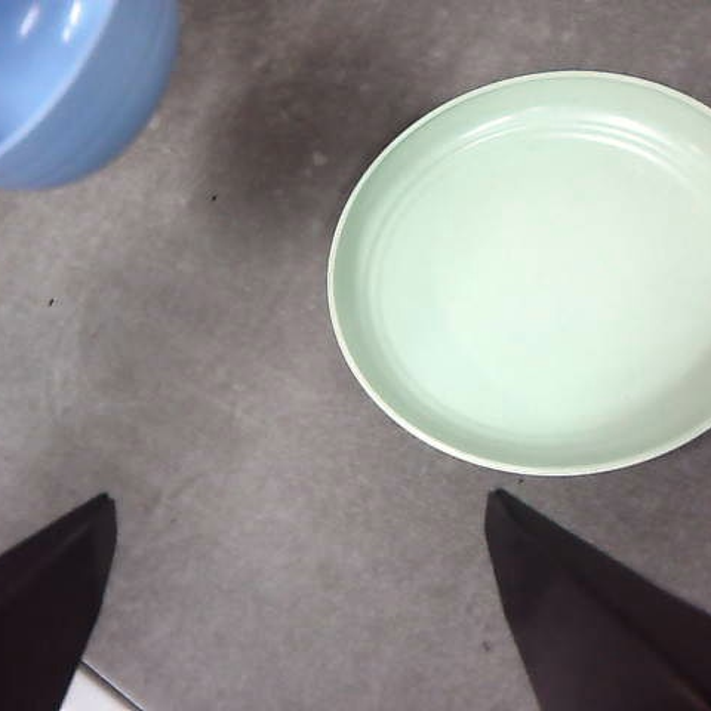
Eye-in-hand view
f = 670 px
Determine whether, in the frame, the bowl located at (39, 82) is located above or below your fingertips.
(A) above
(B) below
(A)
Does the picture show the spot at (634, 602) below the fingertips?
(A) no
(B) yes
(B)
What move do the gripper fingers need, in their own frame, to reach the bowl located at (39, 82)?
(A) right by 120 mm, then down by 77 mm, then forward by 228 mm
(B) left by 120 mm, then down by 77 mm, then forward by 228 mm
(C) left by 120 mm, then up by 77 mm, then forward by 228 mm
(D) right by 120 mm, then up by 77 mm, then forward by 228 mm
(C)
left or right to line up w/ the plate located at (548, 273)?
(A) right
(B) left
(A)
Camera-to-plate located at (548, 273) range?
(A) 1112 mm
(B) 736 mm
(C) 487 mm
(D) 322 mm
(D)
